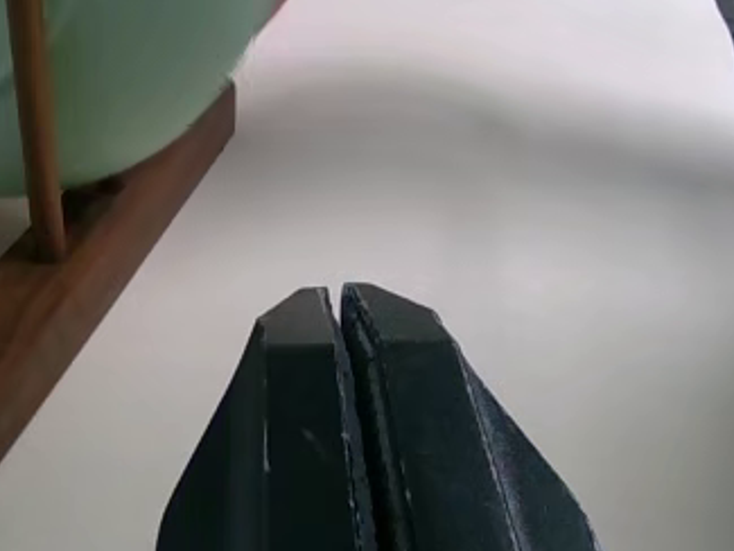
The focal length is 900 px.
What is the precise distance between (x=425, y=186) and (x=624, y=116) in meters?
0.108

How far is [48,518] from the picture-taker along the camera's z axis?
0.578 ft

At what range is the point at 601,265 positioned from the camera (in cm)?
27.6

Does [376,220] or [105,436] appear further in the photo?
[376,220]

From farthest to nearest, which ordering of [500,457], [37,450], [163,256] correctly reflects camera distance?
[163,256] → [37,450] → [500,457]

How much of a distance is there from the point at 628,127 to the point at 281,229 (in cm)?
15.8

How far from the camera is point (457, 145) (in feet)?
1.081

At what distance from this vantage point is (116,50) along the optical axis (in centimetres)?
19.2

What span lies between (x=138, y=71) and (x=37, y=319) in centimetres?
6.2

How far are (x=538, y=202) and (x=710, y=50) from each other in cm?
18.9

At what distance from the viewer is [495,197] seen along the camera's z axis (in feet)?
0.989

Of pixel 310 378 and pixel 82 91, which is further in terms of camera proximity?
pixel 82 91

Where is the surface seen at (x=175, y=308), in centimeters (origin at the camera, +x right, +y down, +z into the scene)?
(-5.1, 0.9, 23.6)

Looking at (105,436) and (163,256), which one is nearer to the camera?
(105,436)

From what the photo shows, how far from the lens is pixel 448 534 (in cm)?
6.4

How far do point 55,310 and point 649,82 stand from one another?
0.287 m

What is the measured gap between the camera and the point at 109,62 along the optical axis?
0.194 m

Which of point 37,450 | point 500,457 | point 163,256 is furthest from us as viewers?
point 163,256

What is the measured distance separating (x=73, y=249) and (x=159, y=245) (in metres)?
0.041

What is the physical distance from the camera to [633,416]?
0.224m

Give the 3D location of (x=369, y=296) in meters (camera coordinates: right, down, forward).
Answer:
(0.000, 0.002, 0.090)

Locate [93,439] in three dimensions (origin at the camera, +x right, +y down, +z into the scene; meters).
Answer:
(-0.061, 0.037, 0.195)

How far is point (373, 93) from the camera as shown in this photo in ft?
1.178
